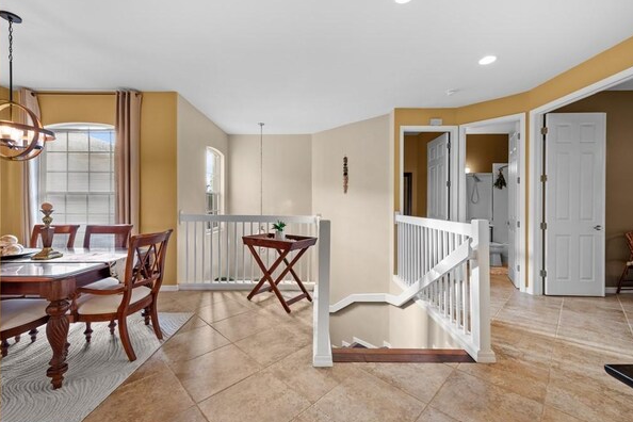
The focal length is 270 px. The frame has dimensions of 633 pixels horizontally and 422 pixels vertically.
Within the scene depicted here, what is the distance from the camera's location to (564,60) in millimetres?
2861

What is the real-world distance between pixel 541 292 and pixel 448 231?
2101 mm

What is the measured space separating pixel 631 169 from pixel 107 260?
606cm

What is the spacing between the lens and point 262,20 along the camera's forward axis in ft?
7.30

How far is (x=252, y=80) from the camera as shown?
3302 mm

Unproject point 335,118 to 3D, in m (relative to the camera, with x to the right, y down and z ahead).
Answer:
(0.33, -1.67, 4.91)

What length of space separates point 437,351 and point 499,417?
680 millimetres

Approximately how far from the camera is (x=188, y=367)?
1929mm

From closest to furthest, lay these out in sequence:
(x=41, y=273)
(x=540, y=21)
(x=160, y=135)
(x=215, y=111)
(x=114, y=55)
1. (x=41, y=273)
2. (x=540, y=21)
3. (x=114, y=55)
4. (x=160, y=135)
5. (x=215, y=111)

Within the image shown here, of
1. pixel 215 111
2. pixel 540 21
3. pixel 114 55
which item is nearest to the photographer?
pixel 540 21

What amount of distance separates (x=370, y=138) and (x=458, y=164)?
4.97 ft

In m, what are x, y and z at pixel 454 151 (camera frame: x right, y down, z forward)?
(2.15, -0.92, 4.24)

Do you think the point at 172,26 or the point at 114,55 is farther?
the point at 114,55

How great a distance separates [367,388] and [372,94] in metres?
3.44

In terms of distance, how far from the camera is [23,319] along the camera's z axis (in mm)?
1707

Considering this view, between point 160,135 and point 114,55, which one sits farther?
point 160,135

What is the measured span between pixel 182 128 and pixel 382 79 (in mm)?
2785

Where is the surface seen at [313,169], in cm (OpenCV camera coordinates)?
(-6, -91, 599)

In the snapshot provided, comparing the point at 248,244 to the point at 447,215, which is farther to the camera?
the point at 447,215

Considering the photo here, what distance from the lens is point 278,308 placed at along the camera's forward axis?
9.94 ft

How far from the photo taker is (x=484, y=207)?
5.88 metres

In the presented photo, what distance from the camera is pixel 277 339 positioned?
2.33m

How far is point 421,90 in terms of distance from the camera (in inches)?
141
